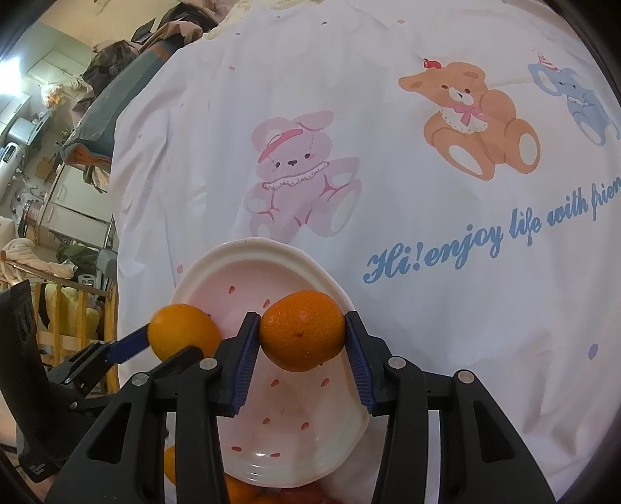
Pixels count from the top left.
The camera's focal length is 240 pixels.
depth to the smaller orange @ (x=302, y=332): 9.8 cm
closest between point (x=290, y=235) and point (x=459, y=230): Point (x=459, y=230)
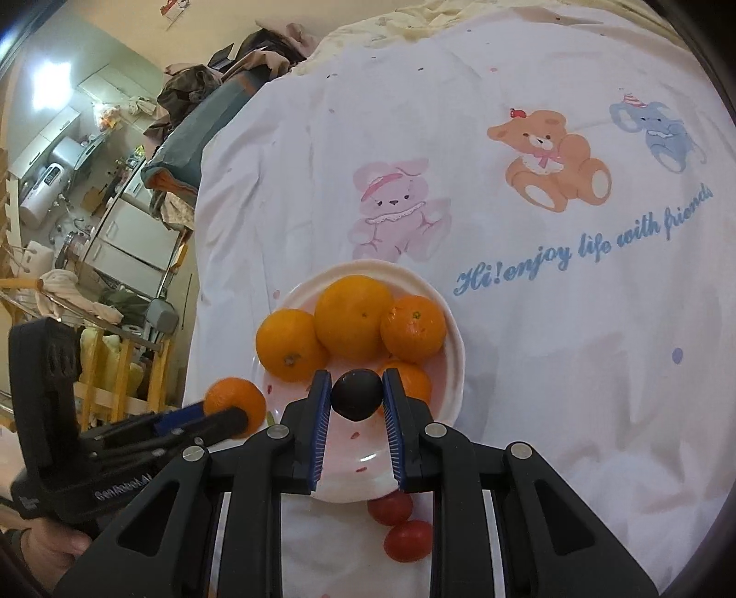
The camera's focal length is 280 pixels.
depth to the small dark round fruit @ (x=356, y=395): 11.5 cm
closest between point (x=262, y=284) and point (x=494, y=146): Point (x=494, y=146)
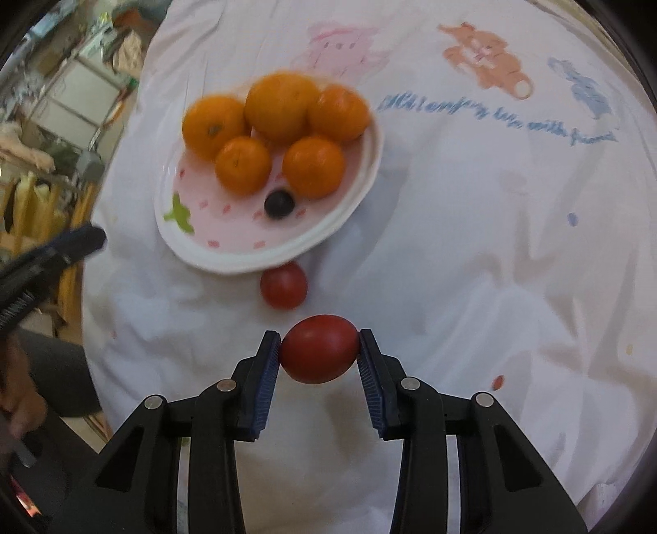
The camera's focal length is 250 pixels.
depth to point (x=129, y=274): 20.2 cm
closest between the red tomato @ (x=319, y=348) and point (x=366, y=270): The red tomato @ (x=319, y=348)
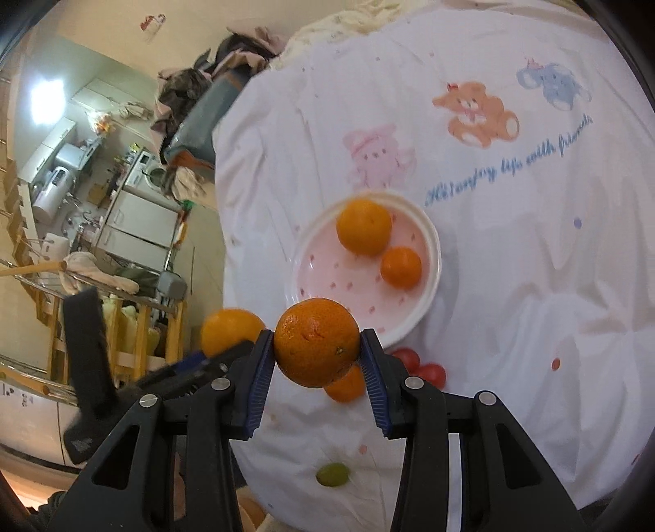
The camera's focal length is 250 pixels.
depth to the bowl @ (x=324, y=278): 32.7 cm
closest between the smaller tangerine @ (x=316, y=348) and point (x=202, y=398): Point (x=202, y=398)
